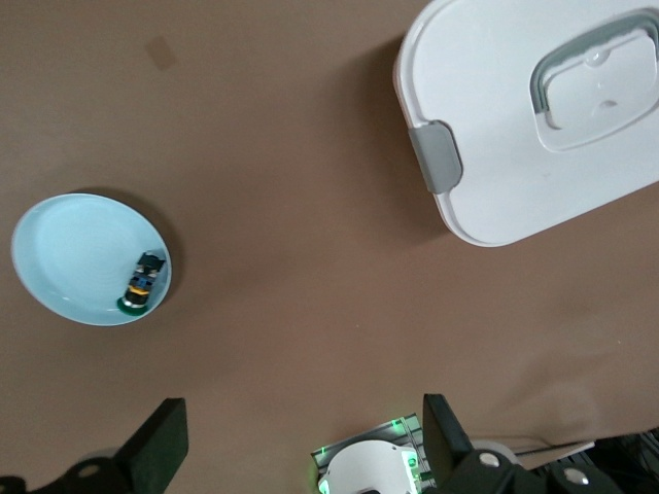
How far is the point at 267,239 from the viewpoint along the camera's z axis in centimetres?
53.4

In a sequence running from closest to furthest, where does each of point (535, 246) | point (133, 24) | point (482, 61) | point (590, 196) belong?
point (482, 61), point (590, 196), point (133, 24), point (535, 246)

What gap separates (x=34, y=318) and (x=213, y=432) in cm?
31.9

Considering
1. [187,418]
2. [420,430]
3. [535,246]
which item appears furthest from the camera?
[420,430]

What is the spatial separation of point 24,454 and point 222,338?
0.388 m

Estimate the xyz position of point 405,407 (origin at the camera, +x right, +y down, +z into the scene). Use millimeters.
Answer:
(124, 267, 681)

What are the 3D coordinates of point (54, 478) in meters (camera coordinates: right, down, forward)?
(-0.464, 0.378, 0.660)

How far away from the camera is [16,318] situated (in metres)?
0.542

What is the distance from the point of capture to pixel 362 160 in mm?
506

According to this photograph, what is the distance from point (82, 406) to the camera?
610 mm

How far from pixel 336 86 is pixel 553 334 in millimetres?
523

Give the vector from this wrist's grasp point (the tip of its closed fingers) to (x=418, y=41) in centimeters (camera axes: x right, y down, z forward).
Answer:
(7.9, -23.0, 15.3)

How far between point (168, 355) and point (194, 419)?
0.429 feet

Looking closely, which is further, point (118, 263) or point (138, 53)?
point (118, 263)

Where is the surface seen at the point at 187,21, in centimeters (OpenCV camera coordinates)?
(-15.6, -24.8, 42.6)

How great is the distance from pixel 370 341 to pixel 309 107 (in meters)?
0.353

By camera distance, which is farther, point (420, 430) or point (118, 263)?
point (420, 430)

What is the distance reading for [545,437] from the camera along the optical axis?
0.752 meters

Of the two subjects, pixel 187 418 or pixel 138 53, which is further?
pixel 187 418

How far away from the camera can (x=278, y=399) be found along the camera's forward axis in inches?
25.41

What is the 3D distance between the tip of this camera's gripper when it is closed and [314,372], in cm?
48.4

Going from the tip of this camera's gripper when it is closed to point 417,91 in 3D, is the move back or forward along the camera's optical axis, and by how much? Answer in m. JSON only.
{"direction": "forward", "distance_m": 0.167}

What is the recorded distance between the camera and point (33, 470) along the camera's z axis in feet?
2.131

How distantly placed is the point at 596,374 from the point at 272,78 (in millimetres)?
721

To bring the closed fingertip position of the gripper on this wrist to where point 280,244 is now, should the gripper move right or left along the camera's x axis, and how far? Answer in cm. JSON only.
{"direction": "left", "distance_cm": 6.0}

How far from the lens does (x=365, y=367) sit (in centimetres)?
63.8

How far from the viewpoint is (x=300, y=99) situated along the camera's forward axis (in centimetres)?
47.0
